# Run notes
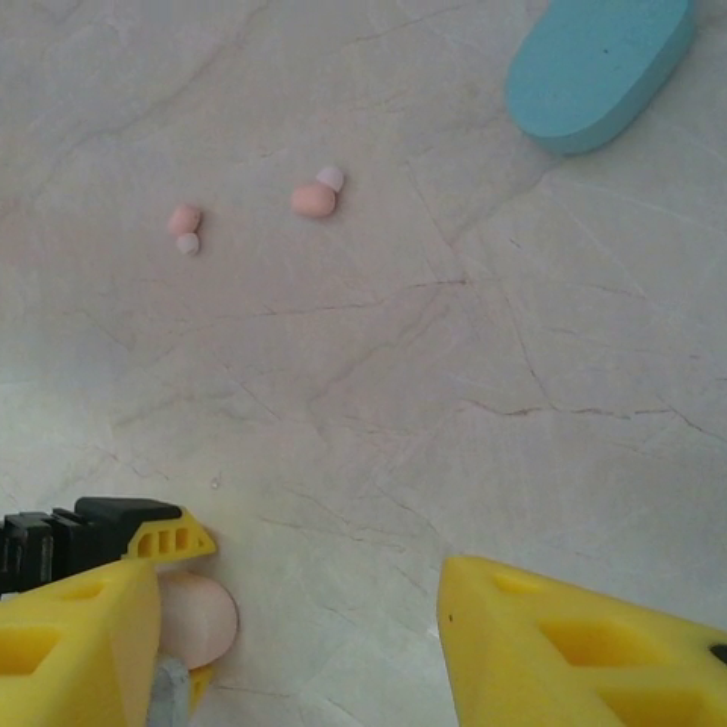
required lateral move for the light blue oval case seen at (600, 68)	Right
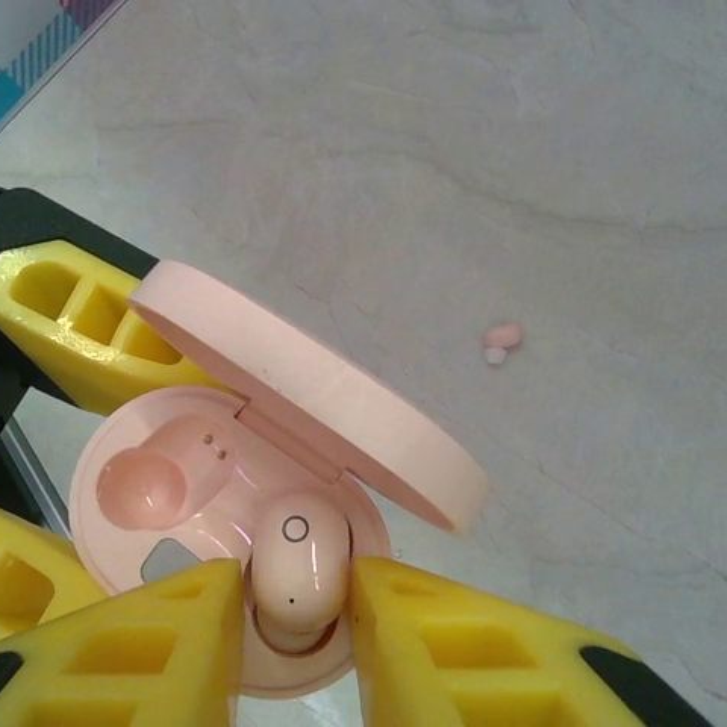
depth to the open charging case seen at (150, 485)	110 millimetres
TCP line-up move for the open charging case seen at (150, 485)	Left: 27 millimetres, then up: 4 millimetres
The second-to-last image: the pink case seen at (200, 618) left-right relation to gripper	Left
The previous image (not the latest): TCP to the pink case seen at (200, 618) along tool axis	129 millimetres
